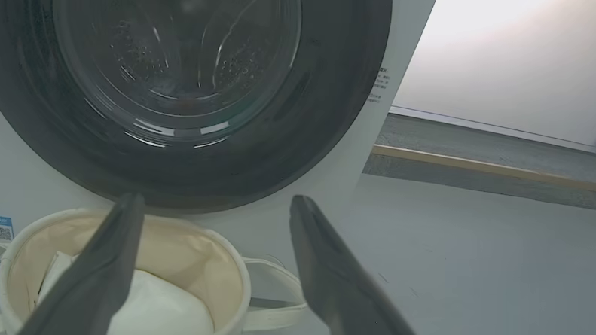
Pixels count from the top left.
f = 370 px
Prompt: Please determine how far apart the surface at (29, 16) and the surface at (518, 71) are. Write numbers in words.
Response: one hundred eighty-three centimetres

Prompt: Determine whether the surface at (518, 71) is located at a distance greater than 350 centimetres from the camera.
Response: no

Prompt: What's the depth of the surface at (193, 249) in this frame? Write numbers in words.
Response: fifty-eight centimetres

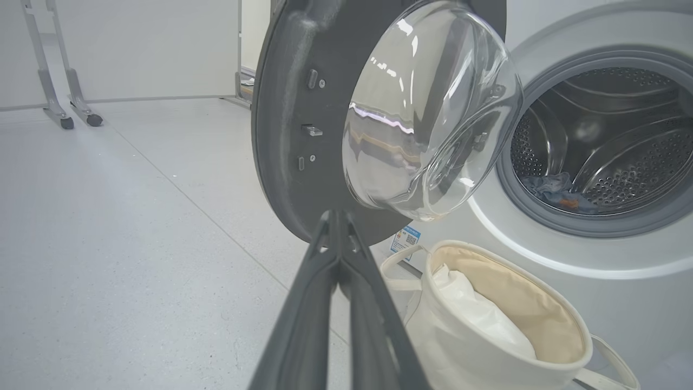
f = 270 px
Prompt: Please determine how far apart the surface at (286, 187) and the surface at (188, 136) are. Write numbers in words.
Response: one hundred forty-five centimetres

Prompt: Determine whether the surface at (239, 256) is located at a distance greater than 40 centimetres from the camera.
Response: yes

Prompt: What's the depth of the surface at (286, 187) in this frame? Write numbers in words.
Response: twenty-nine centimetres

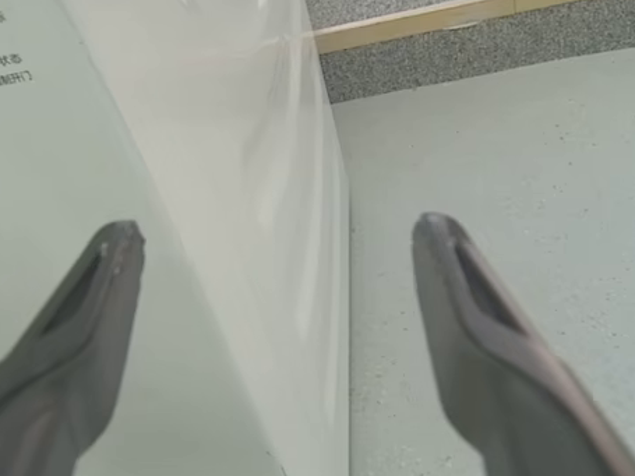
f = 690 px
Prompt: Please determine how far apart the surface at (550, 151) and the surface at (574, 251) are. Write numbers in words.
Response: seventeen centimetres

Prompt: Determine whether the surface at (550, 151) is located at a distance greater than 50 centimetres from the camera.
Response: yes

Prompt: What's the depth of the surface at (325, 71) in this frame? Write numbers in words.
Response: ninety-six centimetres

